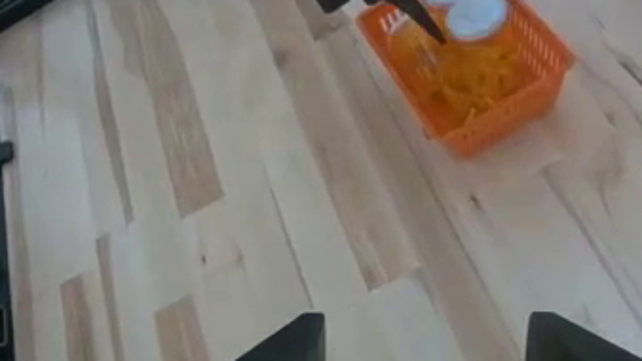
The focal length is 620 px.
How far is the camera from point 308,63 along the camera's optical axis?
0.592 metres

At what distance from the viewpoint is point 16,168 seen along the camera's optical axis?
0.681m

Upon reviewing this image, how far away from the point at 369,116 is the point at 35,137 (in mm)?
383

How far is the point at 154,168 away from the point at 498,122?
330 mm

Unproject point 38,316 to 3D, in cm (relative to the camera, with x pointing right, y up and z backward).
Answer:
(-25.4, -12.4, -56.7)

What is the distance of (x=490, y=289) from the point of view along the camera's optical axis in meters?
0.421

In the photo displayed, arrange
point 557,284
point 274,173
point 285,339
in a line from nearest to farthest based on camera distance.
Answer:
1. point 285,339
2. point 557,284
3. point 274,173

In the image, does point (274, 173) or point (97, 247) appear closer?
point (274, 173)

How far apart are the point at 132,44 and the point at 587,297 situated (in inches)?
21.41

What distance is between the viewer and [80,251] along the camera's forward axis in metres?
0.587

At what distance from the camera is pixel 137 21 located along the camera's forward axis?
0.724 metres

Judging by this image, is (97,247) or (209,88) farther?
(209,88)

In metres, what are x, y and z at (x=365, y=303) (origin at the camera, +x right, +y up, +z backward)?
(0.034, -0.092, -0.452)

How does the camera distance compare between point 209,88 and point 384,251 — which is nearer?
point 384,251

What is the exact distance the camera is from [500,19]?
0.437 m

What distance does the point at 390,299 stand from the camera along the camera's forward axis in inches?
17.58

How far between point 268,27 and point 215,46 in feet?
0.196

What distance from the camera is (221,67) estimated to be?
63.6 centimetres

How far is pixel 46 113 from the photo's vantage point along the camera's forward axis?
0.706 meters

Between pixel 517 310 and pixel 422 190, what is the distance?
12.2cm

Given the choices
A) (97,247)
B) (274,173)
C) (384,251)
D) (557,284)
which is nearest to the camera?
(557,284)

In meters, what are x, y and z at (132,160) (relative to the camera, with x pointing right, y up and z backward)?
(-0.182, 0.018, -0.619)

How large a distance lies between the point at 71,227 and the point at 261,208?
0.668 ft
